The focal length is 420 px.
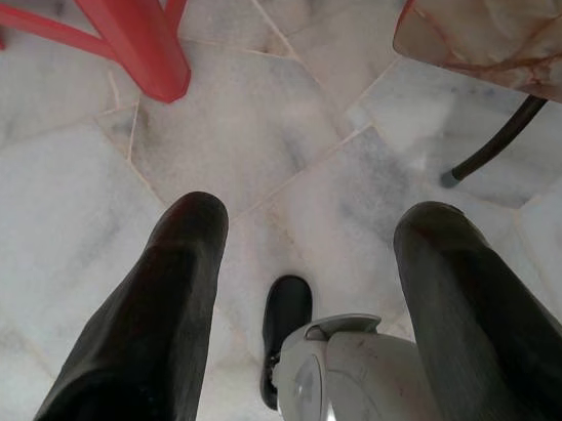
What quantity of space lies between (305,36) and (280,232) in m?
0.322

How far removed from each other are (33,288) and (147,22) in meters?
0.439

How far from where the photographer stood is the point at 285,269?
655 millimetres

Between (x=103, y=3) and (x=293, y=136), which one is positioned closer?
(x=103, y=3)

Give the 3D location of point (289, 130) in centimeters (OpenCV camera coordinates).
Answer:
(1.4, -12.8, 66.7)

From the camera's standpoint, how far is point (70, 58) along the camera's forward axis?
0.659 metres

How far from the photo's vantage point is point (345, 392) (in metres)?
0.232

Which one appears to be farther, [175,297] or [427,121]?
[427,121]

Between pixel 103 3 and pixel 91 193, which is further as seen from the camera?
pixel 91 193

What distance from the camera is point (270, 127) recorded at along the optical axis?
66.6 cm

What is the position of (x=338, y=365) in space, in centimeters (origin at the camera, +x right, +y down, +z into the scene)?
(3.5, 9.3, 25.0)

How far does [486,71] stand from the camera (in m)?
0.400

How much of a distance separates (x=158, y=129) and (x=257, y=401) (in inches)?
17.80

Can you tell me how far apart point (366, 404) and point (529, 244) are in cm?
59.6

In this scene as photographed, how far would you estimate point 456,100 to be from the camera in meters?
0.678

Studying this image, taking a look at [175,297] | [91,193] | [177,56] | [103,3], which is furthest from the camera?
[91,193]

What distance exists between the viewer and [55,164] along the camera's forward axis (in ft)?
2.136

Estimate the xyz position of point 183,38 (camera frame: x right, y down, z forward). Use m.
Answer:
(-0.159, -0.279, 0.670)

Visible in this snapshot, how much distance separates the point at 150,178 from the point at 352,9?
42.9 cm

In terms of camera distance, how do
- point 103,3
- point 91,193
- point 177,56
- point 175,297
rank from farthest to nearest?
point 91,193 → point 177,56 → point 103,3 → point 175,297

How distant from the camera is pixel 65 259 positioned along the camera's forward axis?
645 millimetres

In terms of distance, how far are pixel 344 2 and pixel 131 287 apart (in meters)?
0.722

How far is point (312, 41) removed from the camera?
676 mm
